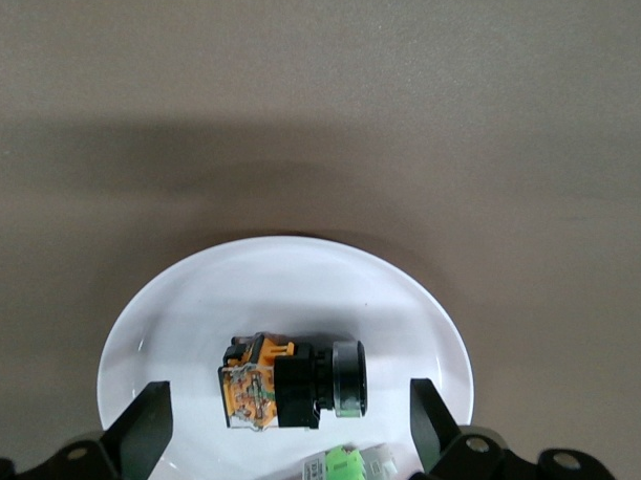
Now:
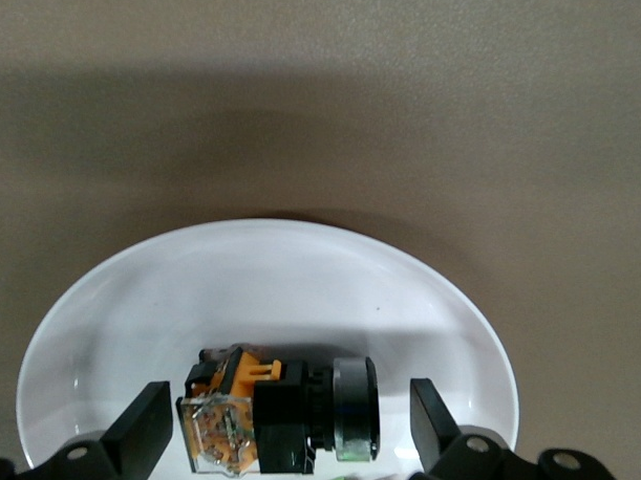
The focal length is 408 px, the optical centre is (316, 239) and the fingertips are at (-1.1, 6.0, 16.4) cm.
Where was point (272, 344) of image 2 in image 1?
[286, 332]
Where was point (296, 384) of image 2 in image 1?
[305, 358]
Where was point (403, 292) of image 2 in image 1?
[385, 292]
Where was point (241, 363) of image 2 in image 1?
[264, 345]
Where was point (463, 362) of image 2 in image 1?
[430, 343]
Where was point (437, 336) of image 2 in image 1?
[411, 325]
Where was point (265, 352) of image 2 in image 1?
[281, 338]
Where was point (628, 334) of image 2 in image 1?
[559, 322]
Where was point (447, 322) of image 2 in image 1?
[418, 315]
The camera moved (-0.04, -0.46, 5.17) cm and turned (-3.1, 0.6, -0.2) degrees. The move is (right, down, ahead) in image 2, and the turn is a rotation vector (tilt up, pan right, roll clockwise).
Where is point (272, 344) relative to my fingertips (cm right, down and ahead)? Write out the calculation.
Match in image 1: (286, 332)
Lens distortion: small
With the camera's turn undone = (286, 332) rotated by (3.1, -0.6, 0.2) degrees = (282, 309)
Disparity in y = 309 - 344 = -35 px
Pixels from centre = 309 - 239 = 70 px
Depth = (focal length · move down - pixels from centre · move ahead) / disparity = (408 · (-0.46) - 70 · 5.17) / (-35) = (-187.68 - 361.9) / (-35) = -549.58 / (-35) = 15.7 cm
Right of the camera = (x - centre x) · depth / focal length = (272 - 316) · 15.7 / 408 = -1.7 cm
Down from the camera = (y - centre y) · depth / focal length = (344 - 239) · 15.7 / 408 = 4.0 cm
Offset = (right, down, depth) - fingertips = (-1.7, 4.0, 15.7) - (-1.1, 6.0, 16.4) = (-0.6, -2.0, -0.7) cm
Is that point where the fingertips would close? no
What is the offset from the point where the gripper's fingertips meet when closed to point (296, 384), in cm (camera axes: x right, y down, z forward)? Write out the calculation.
Match in image 1: (305, 358)
Lens distortion: small
With the camera's turn undone = (305, 358) rotated by (3.1, -0.6, 0.2) degrees = (301, 334)
Disparity in y = 334 - 384 = -50 px
Pixels from centre = 334 - 239 = 95 px
Depth = (focal length · move down - pixels from centre · move ahead) / disparity = (408 · (-0.46) - 95 · 5.17) / (-50) = (-187.68 - 491.15) / (-50) = -678.83 / (-50) = 13.6 cm
Right of the camera = (x - centre x) · depth / focal length = (296 - 316) · 13.6 / 408 = -0.7 cm
Down from the camera = (y - centre y) · depth / focal length = (384 - 239) · 13.6 / 408 = 4.8 cm
Offset = (right, down, depth) - fingertips = (-0.7, 4.8, 13.6) - (-1.1, 6.0, 16.4) = (0.4, -1.2, -2.8) cm
Is that point where the fingertips would close? maybe
